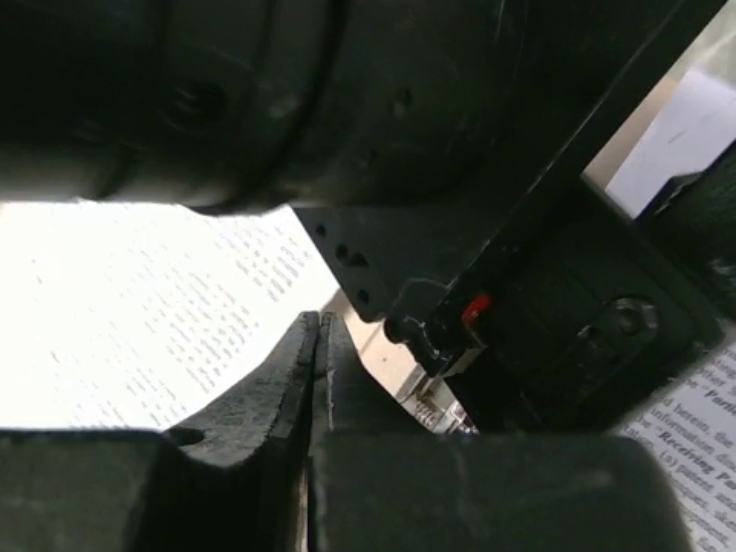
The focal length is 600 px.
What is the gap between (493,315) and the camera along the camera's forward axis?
4.58 inches

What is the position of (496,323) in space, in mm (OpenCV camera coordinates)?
(24, 9, 116)

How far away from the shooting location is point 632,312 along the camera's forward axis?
0.097 m

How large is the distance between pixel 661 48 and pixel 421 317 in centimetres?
5.5

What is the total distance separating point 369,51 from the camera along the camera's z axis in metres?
0.065

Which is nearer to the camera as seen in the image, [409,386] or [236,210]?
[236,210]

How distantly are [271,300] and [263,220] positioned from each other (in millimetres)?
35

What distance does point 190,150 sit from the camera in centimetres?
6.3

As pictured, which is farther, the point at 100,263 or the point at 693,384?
the point at 100,263

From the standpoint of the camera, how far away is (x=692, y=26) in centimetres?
7.6

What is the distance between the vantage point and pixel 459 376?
0.123 metres

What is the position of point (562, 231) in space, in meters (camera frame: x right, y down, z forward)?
(0.033, -0.008, 0.104)

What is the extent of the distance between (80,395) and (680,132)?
10.41 inches

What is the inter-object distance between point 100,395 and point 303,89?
0.807ft

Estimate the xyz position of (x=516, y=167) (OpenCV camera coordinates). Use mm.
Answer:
(22, -16, 91)

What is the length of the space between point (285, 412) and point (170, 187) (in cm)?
3.6

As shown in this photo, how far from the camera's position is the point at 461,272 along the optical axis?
100 millimetres

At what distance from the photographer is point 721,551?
16.5 centimetres

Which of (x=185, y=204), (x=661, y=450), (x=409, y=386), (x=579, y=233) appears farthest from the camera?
(x=409, y=386)

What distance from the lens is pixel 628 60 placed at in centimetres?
7.8

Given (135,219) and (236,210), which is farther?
(135,219)

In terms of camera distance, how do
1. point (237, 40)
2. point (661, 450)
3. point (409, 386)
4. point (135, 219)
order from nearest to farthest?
1. point (237, 40)
2. point (661, 450)
3. point (409, 386)
4. point (135, 219)

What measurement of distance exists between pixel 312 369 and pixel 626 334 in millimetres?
52
